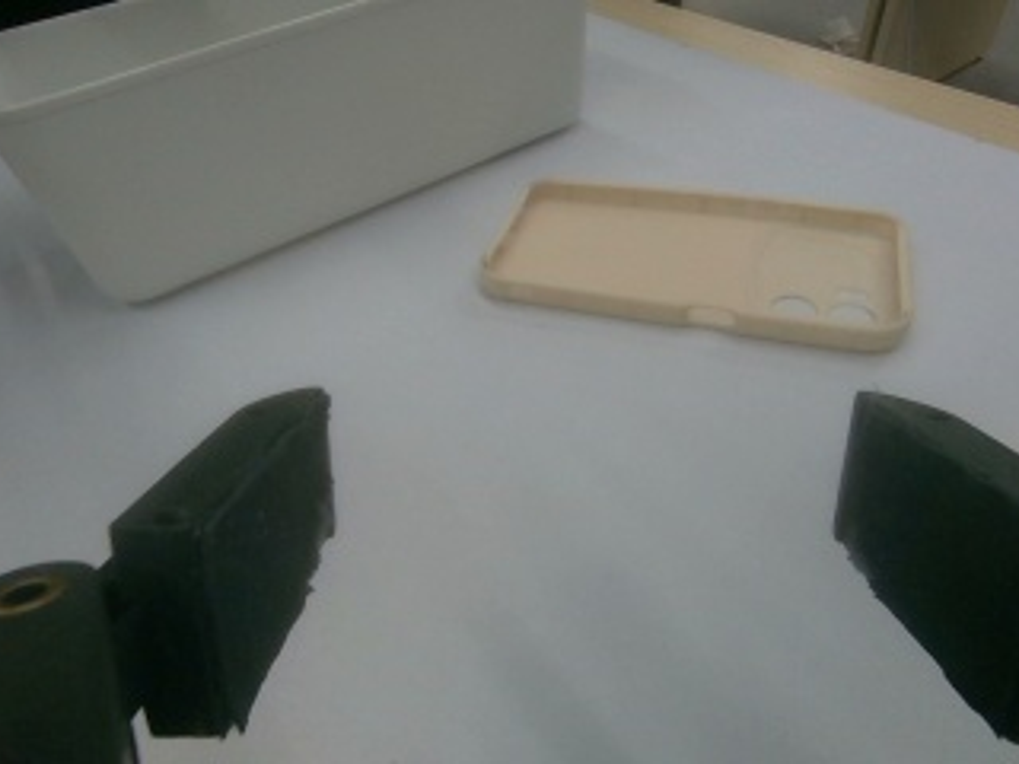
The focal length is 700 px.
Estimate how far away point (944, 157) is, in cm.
33.8
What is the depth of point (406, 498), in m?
0.224
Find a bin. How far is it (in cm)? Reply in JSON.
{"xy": [278, 144], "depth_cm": 29.2}
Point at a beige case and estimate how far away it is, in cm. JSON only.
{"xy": [702, 265], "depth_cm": 29.3}
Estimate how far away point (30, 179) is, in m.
0.254
